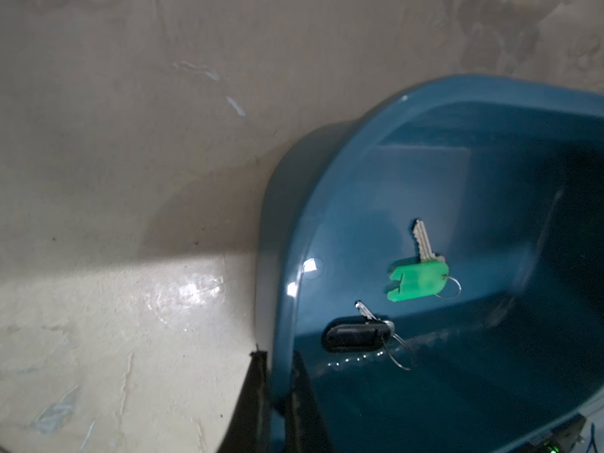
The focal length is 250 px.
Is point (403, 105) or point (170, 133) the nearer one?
point (403, 105)

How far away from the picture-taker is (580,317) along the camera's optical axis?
194 mm

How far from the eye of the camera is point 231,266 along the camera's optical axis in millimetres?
120

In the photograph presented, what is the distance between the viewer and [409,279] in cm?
17.5

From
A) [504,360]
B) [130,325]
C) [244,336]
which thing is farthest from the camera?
[504,360]

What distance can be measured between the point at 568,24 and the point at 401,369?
22.7 cm

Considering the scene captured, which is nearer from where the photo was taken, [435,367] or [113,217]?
[113,217]

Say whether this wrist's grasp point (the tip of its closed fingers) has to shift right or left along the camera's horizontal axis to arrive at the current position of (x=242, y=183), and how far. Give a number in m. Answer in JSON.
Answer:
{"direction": "left", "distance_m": 0.018}

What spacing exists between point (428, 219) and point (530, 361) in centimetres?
14.4

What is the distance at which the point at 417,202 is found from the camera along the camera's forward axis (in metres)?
0.157

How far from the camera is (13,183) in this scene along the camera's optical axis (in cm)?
7.8

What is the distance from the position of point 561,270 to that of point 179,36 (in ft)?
0.933

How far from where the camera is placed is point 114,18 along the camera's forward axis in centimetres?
7.6

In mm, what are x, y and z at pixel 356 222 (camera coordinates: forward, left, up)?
(145, -29, 3)

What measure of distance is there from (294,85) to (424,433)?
188mm

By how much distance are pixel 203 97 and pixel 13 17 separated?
0.057 metres

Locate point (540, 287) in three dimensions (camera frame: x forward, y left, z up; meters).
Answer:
(0.220, -0.187, -0.045)

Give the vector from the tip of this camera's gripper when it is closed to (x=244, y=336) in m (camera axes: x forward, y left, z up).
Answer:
(0.039, 0.022, -0.007)

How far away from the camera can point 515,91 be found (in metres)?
0.075

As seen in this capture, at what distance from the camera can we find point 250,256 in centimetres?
12.2

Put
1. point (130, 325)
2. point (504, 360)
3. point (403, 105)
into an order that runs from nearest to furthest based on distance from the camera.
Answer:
point (403, 105) → point (130, 325) → point (504, 360)

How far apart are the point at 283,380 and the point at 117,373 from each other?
0.096 m

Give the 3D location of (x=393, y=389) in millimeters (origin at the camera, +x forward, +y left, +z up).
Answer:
(183, -62, -104)

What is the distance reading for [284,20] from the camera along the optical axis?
97 millimetres

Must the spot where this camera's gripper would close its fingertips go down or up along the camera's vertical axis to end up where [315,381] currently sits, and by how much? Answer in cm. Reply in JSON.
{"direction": "down", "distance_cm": 4.4}

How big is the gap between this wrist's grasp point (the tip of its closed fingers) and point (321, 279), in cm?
5.8

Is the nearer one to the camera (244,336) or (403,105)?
(403,105)
